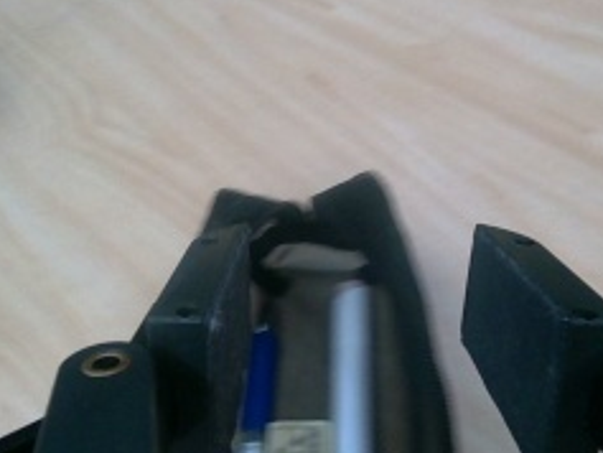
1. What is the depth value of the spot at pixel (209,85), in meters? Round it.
0.33 metres
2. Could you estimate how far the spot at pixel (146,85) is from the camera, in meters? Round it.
0.34 metres
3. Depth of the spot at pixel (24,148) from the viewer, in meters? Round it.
0.33 metres
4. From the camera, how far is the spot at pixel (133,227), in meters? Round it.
0.28 metres
